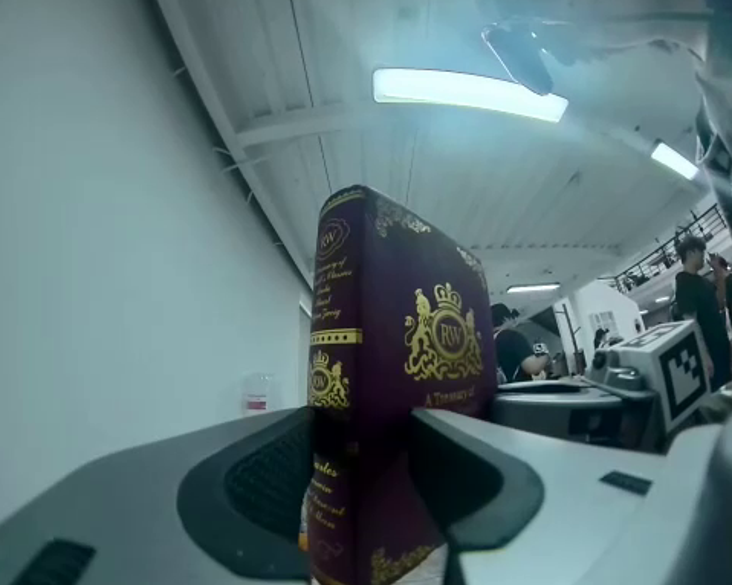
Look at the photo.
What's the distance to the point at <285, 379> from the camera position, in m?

about 2.331 metres

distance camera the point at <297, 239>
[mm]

about 2596 millimetres

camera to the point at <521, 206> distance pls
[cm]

about 232.2 centimetres

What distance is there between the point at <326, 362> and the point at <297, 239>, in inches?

about 106.3 inches

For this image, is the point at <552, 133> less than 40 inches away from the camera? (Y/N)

N

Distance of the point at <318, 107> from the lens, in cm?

about 128.6 centimetres

